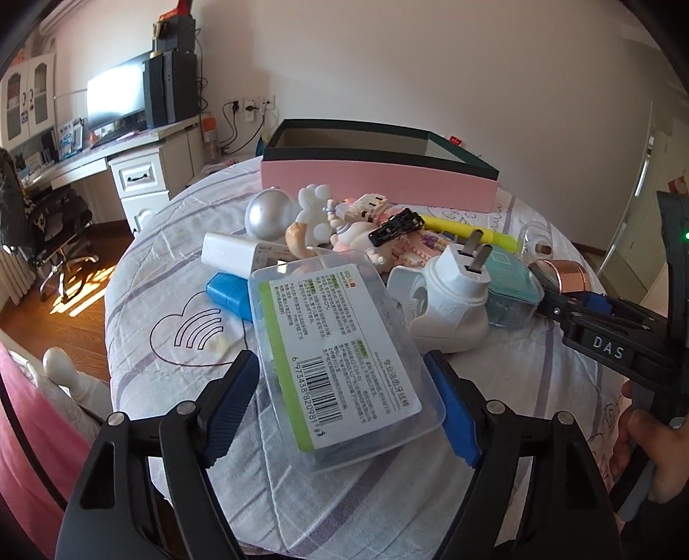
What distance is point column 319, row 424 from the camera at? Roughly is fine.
It's 8 cm away.
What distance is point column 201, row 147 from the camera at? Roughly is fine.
It's 110 cm away.
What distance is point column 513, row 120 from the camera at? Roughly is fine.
It's 117 cm away.
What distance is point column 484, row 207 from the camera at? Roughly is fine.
It's 29 cm away.
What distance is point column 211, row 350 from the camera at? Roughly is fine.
It's 13 cm away.
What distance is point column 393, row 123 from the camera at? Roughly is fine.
It's 125 cm away.
